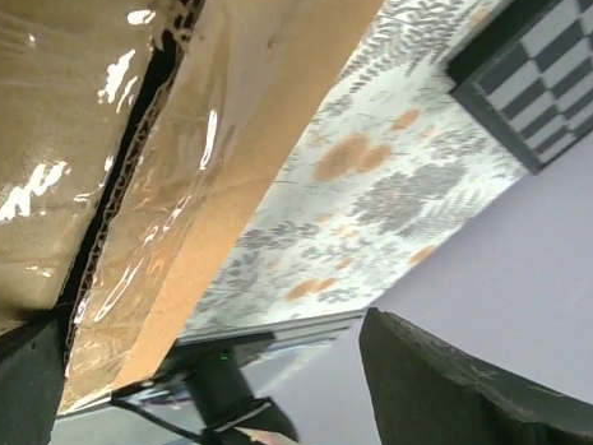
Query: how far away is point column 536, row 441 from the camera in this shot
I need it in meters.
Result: about 0.071m
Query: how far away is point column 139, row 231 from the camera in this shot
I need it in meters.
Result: about 0.125m
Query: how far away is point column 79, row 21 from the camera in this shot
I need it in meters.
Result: about 0.084m
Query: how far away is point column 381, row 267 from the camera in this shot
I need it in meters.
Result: about 0.689m
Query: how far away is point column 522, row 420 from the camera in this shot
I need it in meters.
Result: about 0.078m
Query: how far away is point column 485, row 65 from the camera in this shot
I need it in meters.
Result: about 0.374m
